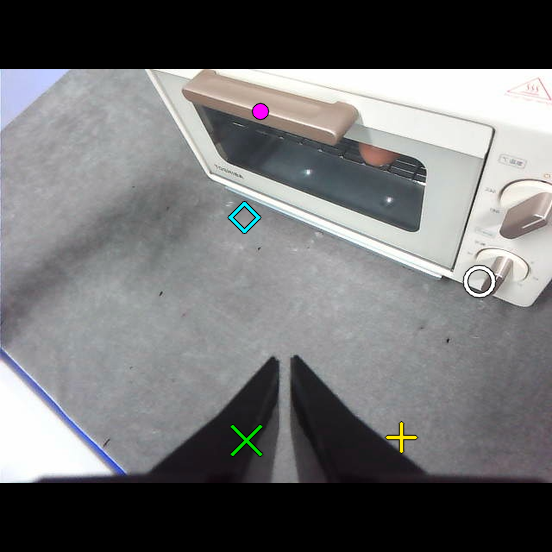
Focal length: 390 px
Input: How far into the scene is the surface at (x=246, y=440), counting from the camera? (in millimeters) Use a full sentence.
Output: Seen from the camera, the surface at (x=246, y=440) lies at a depth of 75 mm.
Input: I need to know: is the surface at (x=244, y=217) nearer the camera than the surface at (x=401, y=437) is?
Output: No
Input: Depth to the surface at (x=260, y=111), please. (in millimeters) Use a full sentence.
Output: The distance from the camera to the surface at (x=260, y=111) is 267 mm.
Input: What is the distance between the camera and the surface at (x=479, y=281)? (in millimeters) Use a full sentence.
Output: The photo places the surface at (x=479, y=281) at a depth of 325 mm.
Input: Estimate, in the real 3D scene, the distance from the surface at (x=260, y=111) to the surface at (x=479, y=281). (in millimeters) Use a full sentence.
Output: A straight line from the surface at (x=260, y=111) to the surface at (x=479, y=281) would be 221 mm long.
